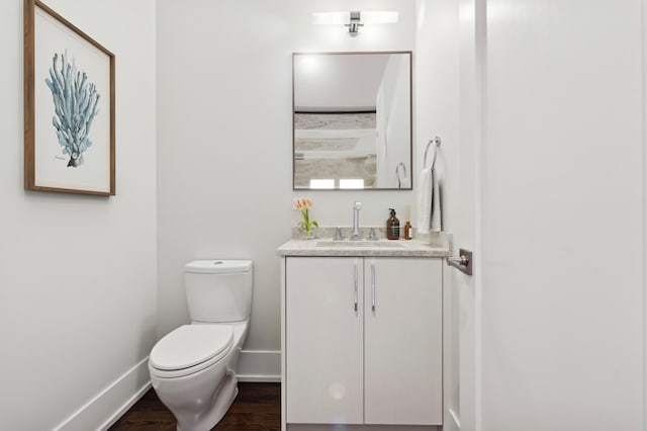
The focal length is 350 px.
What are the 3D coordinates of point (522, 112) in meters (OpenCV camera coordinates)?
(0.39, -0.20, 0.68)

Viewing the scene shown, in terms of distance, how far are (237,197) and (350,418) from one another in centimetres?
140

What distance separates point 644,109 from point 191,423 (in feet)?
6.36

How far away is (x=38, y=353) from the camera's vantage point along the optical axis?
1.35 m

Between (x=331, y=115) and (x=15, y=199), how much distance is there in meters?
1.63

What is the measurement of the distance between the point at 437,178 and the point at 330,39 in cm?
116

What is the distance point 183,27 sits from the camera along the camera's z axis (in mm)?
2219

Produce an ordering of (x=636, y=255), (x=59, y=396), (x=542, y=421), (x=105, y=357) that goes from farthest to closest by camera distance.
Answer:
(x=105, y=357) → (x=59, y=396) → (x=542, y=421) → (x=636, y=255)

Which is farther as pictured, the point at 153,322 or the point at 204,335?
the point at 153,322

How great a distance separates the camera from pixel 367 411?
162 centimetres

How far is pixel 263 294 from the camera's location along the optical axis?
2.22 meters

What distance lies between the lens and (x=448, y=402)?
158 centimetres

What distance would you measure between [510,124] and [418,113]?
1522mm

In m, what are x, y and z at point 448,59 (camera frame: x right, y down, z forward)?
(0.58, -0.72, 1.60)

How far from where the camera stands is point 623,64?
17.6 inches

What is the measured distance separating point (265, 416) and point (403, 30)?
2.41 metres

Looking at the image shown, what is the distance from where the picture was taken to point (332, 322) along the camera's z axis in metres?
1.62

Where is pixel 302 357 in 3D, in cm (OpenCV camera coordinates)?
(-10, 67, 162)

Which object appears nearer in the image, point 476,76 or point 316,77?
point 476,76

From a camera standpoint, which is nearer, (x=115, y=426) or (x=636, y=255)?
(x=636, y=255)

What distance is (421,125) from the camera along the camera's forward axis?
209 centimetres

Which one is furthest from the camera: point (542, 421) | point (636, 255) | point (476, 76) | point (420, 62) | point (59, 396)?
point (420, 62)

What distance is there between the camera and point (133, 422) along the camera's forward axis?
69.4 inches
